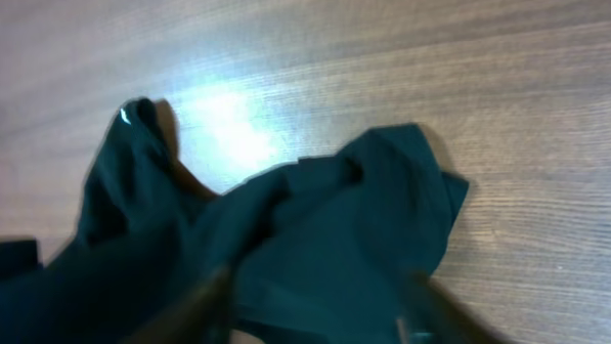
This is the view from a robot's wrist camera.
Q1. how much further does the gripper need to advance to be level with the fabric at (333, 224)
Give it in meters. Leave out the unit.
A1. 0.132

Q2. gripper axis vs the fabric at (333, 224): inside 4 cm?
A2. no

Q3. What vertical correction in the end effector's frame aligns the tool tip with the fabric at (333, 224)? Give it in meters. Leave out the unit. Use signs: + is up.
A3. -0.075

